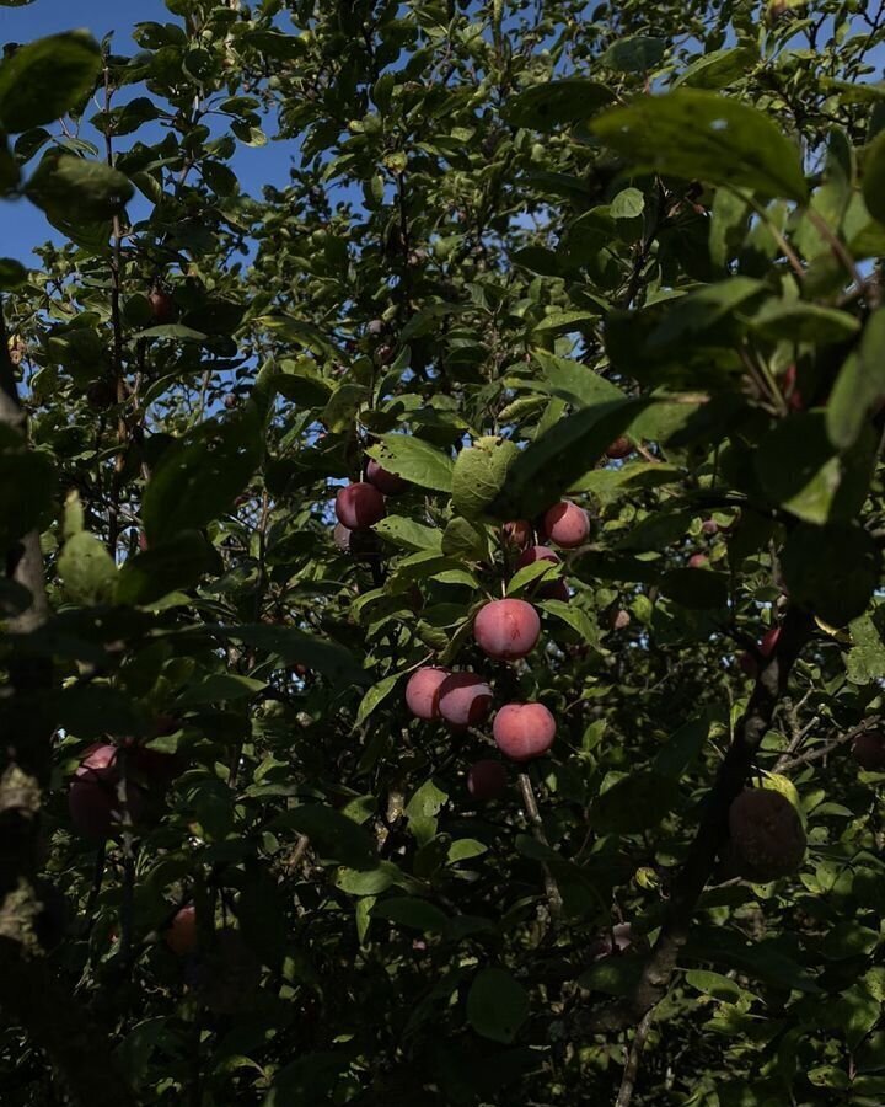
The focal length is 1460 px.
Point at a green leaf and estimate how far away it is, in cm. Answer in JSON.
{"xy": [706, 143], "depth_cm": 49.9}
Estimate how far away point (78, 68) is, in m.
0.571
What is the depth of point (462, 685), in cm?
86.2
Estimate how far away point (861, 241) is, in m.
0.518
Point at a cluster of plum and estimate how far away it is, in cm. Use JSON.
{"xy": [489, 624], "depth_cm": 80.0}
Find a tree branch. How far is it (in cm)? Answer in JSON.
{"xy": [706, 833], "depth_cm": 61.4}
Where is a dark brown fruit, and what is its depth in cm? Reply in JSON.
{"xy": [766, 835], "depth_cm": 63.5}
